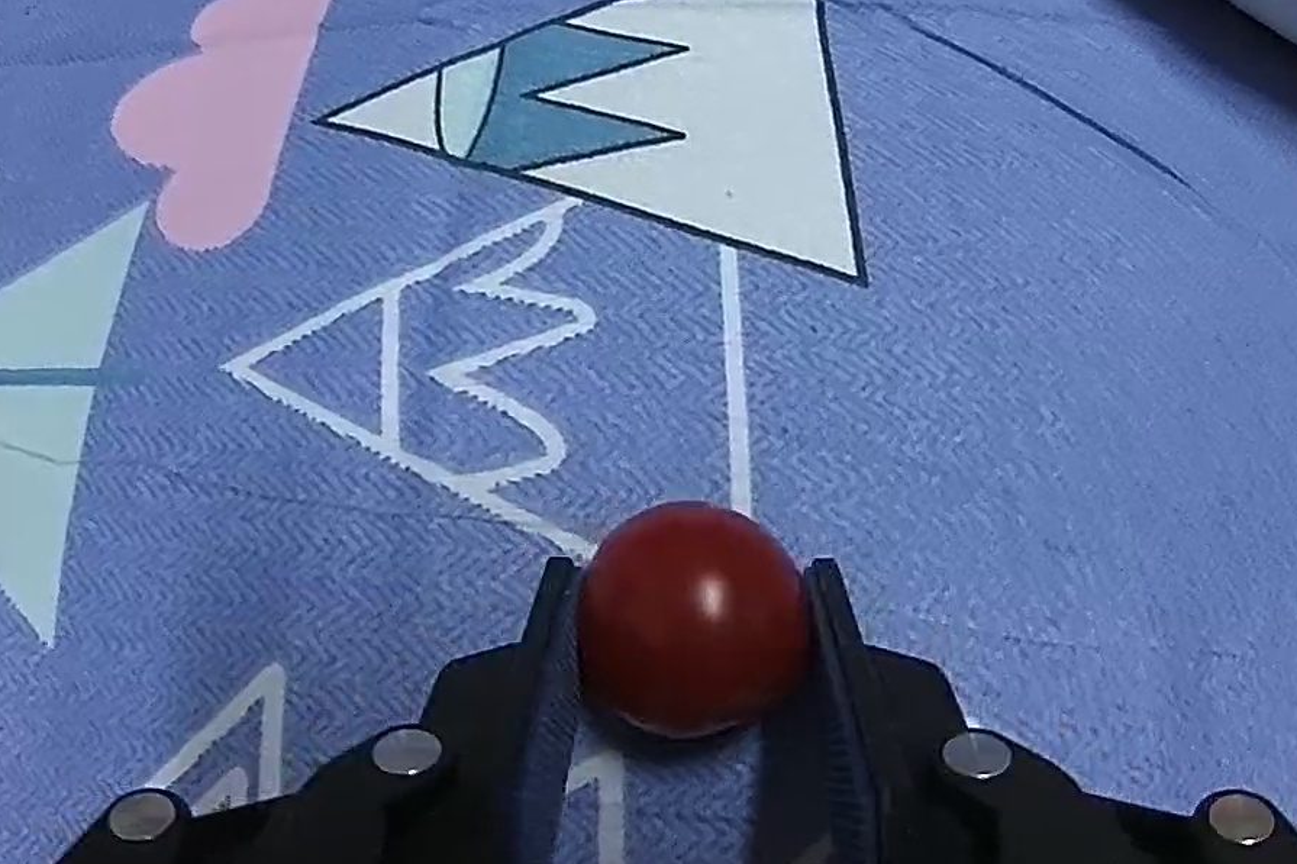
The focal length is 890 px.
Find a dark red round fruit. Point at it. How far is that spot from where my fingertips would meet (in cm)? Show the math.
Where the fingertips would meet: pixel (692, 591), depth ≈ 13.1 cm
Dark red round fruit: pixel (696, 616), depth ≈ 10.5 cm
Ahead = object depth − fingertip depth = 10.5 − 13.1 = -2.6 cm
Right of the fingertips ≈ 0.0 cm
Down from the fingertips ≈ -0.4 cm
Distance = √(ahead² + right² + down²) = √((-2.6)² + 0.0² + (-0.4)²) = 2.6 cm
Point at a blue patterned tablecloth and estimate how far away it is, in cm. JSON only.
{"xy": [836, 316], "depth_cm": 15.2}
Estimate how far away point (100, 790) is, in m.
0.109
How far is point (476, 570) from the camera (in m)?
0.131
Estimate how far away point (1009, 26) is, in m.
0.186
